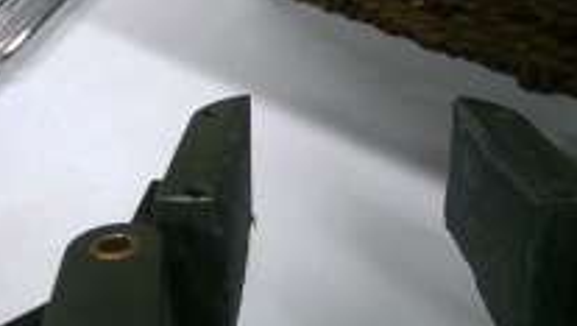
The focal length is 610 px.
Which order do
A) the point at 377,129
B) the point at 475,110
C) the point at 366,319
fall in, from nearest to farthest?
the point at 475,110 → the point at 366,319 → the point at 377,129

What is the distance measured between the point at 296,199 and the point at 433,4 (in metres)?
0.056

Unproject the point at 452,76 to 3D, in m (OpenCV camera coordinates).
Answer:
(0.041, -0.022, 0.150)

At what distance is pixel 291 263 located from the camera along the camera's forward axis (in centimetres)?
13.4

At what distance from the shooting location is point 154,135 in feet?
0.508

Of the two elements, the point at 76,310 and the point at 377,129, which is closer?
the point at 76,310

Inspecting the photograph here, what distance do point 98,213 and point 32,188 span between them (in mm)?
20

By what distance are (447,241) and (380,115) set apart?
3.5cm

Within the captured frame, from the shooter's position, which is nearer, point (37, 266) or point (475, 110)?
point (475, 110)

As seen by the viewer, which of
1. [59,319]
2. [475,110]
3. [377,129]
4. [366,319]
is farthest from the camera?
[377,129]

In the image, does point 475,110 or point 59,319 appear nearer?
point 59,319

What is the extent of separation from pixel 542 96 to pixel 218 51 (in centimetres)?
8.4

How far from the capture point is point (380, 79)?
0.153m

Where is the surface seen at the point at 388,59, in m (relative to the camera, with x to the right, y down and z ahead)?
(0.026, -0.027, 0.155)

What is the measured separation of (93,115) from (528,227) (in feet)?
0.398

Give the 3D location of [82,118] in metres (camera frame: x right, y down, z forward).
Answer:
(-0.055, -0.012, 0.161)

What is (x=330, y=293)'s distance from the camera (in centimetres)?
13.0

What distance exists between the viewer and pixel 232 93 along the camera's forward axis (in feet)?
0.517

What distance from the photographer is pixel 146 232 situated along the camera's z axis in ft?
0.233

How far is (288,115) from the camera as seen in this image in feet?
0.498

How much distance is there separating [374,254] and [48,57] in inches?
4.28

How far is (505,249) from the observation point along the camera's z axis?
79 millimetres

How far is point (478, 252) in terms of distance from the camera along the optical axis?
0.087 meters
